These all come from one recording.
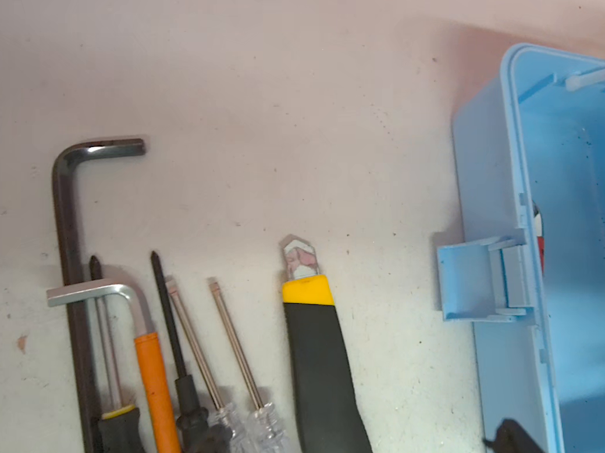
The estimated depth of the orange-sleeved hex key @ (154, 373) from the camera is 216 mm.
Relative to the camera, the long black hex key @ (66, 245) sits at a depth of 220 mm.
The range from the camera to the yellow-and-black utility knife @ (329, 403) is 222 mm.
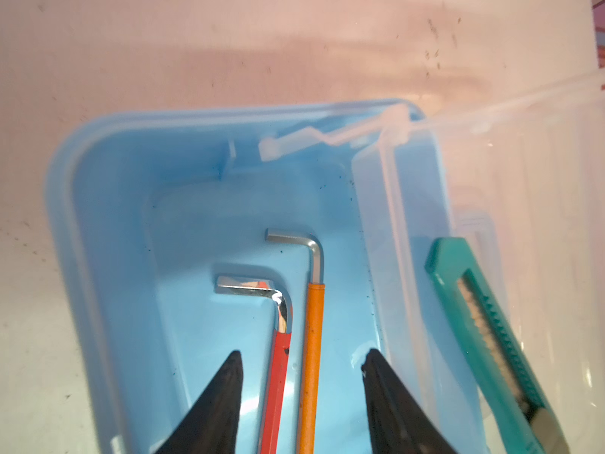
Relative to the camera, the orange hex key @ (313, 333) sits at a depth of 170 mm.
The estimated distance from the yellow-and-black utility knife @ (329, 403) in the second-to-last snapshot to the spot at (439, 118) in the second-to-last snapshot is 204 mm.
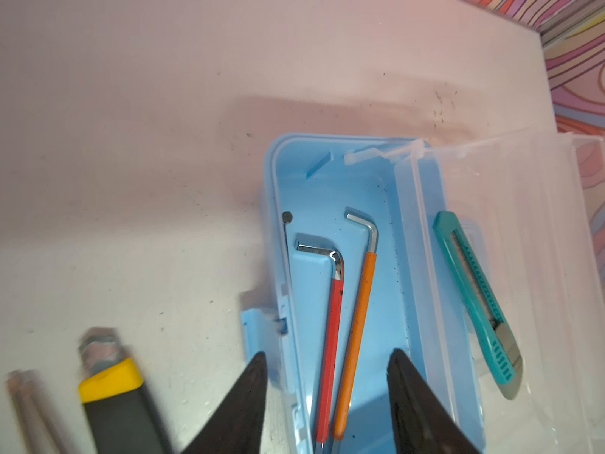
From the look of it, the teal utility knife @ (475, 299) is 193 mm from the camera.
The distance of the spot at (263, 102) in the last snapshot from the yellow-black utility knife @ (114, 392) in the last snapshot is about 234 mm.
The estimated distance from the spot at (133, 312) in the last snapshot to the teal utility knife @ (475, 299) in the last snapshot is 260 mm.
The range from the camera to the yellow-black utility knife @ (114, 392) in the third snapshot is 177 mm.
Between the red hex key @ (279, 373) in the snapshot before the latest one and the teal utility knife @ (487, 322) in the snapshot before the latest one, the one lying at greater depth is the red hex key.
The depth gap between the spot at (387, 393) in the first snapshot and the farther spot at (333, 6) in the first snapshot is 41 mm.
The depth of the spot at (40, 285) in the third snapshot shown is 181 mm.
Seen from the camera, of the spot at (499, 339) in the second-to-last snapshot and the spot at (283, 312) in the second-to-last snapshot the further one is the spot at (283, 312) in the second-to-last snapshot.
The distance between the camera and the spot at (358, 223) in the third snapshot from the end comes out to 260 mm.
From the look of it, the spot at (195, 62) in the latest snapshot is 226 mm from the camera.
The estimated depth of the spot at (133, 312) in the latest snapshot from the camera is 195 mm.
